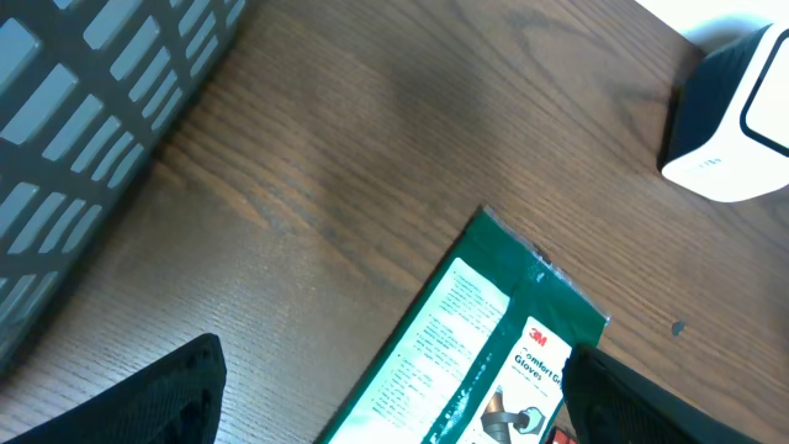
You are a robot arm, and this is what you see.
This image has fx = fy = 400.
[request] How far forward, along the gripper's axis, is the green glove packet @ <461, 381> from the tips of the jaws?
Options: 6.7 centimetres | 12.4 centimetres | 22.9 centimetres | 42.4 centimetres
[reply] 12.4 centimetres
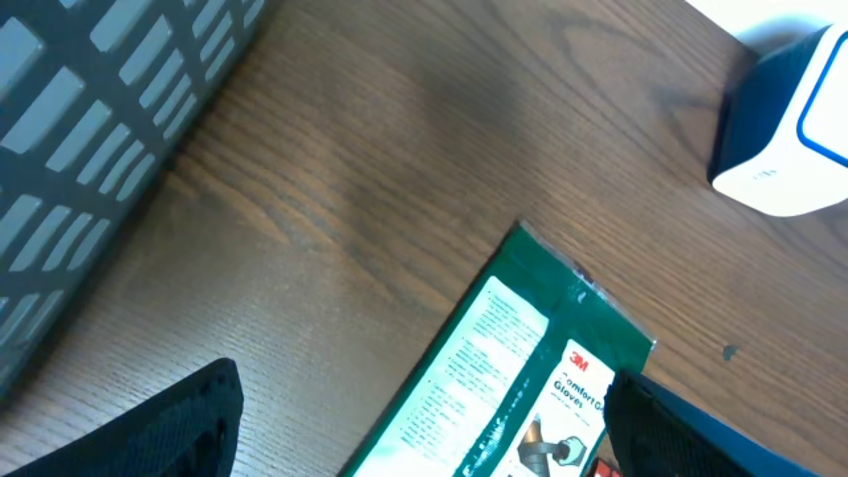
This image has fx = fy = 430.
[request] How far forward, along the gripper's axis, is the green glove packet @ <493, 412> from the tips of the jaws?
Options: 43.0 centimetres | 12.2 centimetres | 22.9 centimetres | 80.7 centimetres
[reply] 12.2 centimetres
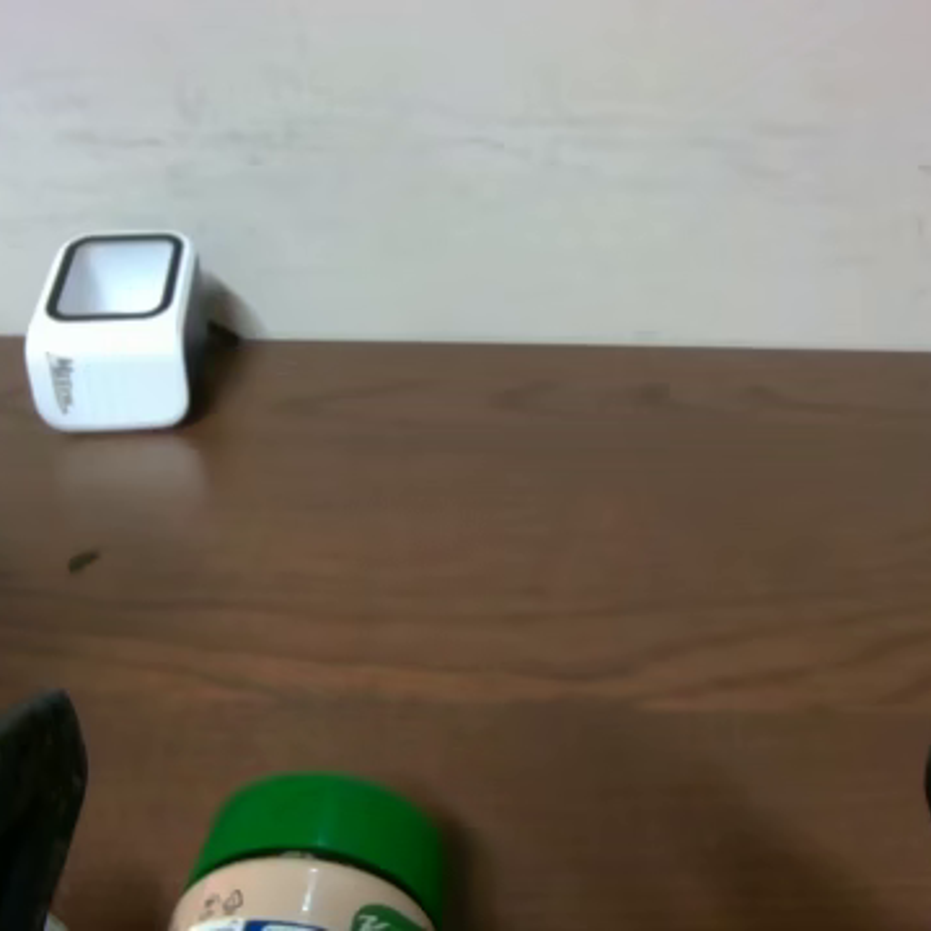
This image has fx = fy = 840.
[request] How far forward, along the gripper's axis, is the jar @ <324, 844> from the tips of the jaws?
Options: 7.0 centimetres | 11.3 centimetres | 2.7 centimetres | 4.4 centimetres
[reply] 7.0 centimetres
